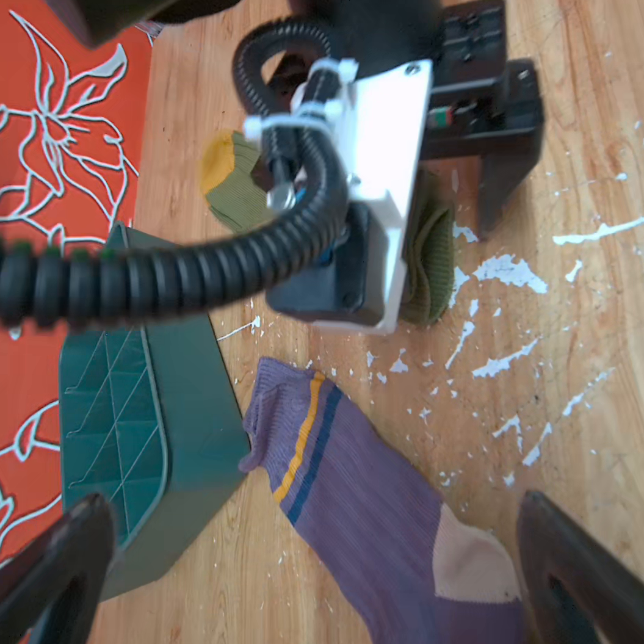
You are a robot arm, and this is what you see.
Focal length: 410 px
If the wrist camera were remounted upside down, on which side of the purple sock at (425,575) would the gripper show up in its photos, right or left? right
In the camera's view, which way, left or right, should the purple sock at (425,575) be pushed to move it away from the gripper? right
